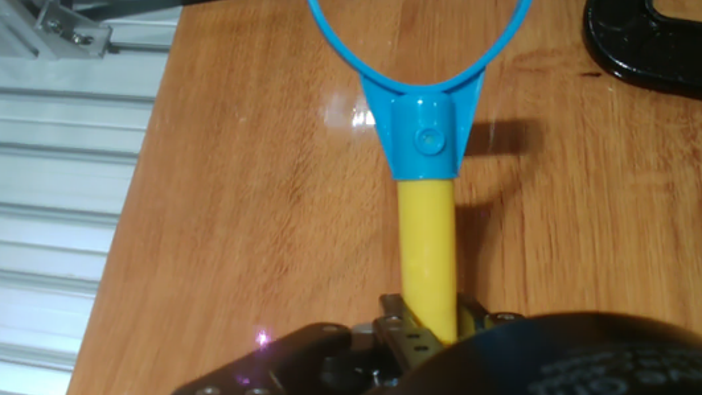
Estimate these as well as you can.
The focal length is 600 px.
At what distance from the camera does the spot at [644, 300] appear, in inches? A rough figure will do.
About 13 in.
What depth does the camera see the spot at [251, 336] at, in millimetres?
It's roughly 342 mm from the lens.
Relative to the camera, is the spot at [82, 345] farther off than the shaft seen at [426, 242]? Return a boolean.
True
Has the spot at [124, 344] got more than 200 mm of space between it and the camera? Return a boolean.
True
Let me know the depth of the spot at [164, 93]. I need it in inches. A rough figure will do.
I'd estimate 16 in.
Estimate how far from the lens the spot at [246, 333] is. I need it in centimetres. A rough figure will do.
Somewhere near 34 cm.
